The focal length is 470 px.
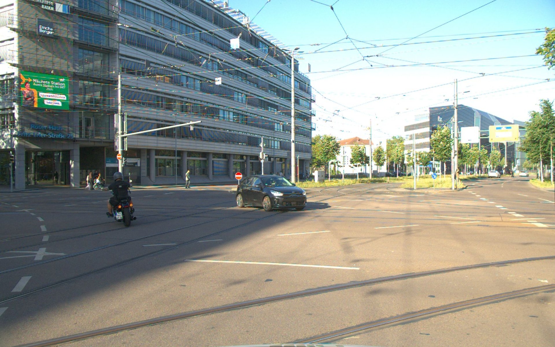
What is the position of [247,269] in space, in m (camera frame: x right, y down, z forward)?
(-0.56, 1.50, 7.45)

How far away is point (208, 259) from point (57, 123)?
46.0 meters

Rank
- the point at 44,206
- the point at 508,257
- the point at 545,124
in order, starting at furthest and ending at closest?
1. the point at 545,124
2. the point at 44,206
3. the point at 508,257

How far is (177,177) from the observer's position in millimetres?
59388

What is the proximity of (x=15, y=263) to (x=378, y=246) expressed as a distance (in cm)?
683

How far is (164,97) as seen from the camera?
191 feet

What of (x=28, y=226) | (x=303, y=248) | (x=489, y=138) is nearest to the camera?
(x=303, y=248)

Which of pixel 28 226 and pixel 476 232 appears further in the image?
pixel 28 226

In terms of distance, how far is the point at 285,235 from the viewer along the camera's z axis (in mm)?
11378

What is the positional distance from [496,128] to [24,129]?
58.9m

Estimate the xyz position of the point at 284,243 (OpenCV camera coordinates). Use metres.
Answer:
(0.05, 1.51, 10.26)

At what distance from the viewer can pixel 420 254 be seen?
866 centimetres

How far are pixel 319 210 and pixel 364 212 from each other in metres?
2.01

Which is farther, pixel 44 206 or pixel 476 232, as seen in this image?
pixel 44 206

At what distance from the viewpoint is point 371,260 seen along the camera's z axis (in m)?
8.09

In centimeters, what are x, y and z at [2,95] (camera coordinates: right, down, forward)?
(-2853, -733, 4769)

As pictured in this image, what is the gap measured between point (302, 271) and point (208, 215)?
10.3 metres

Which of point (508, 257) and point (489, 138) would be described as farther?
point (489, 138)

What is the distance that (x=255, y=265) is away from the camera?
7660 mm

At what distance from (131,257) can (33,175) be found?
51.4 metres

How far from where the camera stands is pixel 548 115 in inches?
1669

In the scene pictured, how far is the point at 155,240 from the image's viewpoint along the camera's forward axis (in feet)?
36.2

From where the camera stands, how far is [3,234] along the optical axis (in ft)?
40.0
